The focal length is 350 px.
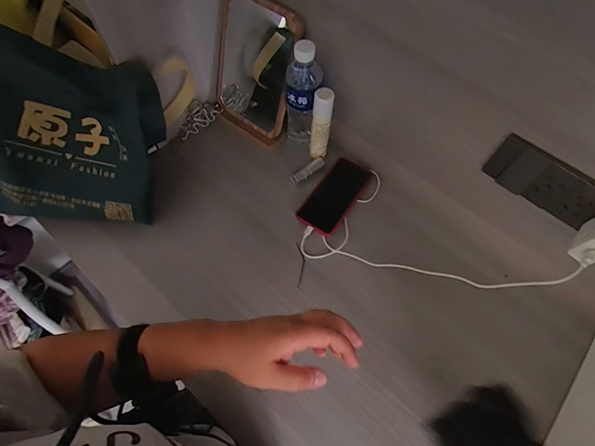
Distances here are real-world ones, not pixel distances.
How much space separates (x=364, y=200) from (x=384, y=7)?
31.8 cm

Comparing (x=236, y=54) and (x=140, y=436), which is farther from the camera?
(x=236, y=54)

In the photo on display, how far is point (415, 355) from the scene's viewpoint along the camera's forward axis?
1.800 feet

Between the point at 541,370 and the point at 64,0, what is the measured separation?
86.2 centimetres

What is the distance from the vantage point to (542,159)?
0.441m

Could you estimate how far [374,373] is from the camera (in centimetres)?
54.6

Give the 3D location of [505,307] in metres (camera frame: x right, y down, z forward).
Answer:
(0.312, 0.127, 0.531)

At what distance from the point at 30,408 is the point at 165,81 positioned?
1.561 ft

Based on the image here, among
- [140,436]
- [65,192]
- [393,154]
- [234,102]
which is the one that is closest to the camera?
[140,436]

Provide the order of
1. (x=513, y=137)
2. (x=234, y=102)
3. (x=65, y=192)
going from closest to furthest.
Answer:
(x=513, y=137) < (x=65, y=192) < (x=234, y=102)

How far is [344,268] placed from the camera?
23.75 inches

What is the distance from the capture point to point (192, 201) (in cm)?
62.5

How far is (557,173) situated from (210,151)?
0.565m

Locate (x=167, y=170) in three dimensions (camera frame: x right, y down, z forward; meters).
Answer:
(-0.246, -0.099, 0.670)

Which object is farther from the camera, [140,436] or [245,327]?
[245,327]

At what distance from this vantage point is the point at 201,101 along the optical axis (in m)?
0.689

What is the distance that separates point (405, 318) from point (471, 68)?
43.6 cm

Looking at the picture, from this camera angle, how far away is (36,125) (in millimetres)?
543

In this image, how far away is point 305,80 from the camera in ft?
1.905

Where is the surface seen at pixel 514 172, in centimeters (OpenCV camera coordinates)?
(29.1, -6.8, 47.4)

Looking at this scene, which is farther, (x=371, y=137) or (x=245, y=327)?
(x=371, y=137)

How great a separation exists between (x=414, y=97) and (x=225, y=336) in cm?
54.1

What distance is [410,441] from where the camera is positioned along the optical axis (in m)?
0.511
